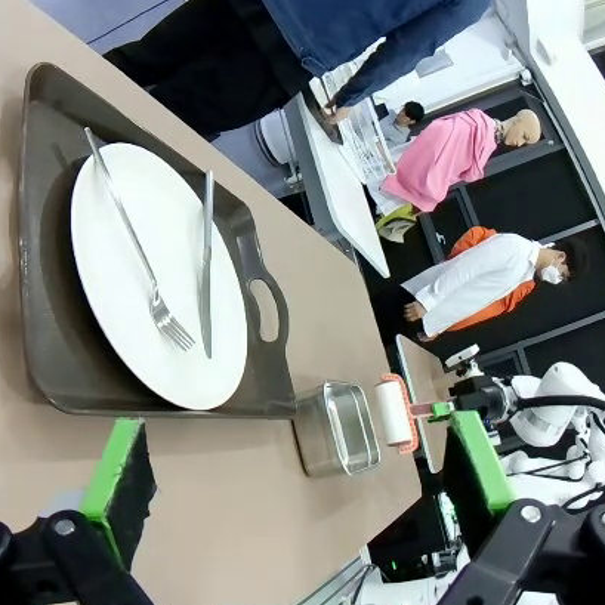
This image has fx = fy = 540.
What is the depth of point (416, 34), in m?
1.18
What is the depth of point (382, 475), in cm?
93.0
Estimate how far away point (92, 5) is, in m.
2.08
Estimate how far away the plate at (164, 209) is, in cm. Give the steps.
Real size ≈ 24.8 cm
Edges: (102, 147), (214, 406)
Size in the image = √((214 - 102)² + (406 - 147)²) = 282 px
Distance from the camera = focal length × real size / size in the image = 540 × 24.8 / 282 = 47.5 cm
